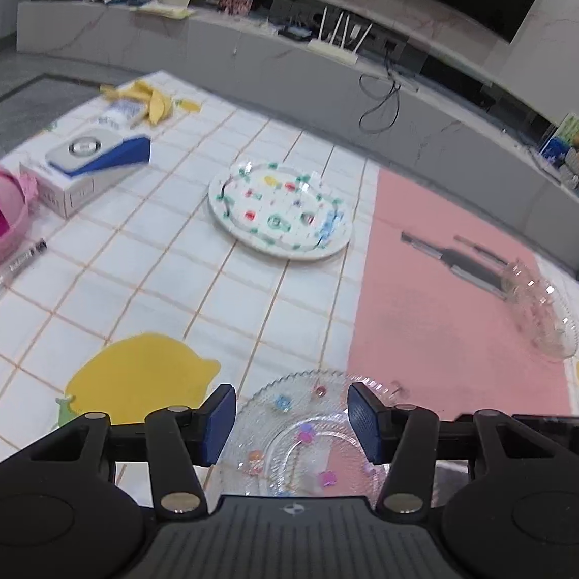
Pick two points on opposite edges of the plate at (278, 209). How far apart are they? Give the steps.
Physical span ≈ 14.3 cm
Opposite edges: (209, 190), (351, 231)
Apparent span = √((351 − 209)² + (231 − 190)²) = 148 px
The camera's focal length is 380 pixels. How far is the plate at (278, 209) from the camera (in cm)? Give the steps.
Distance = focal length × physical span / apparent span = 380 × 14.3 / 148 = 36.7 cm
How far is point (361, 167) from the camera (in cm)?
48.0
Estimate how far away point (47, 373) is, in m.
0.21
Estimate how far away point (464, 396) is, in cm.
30.2
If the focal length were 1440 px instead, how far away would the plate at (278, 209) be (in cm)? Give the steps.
Distance = focal length × physical span / apparent span = 1440 × 14.3 / 148 = 139.1 cm
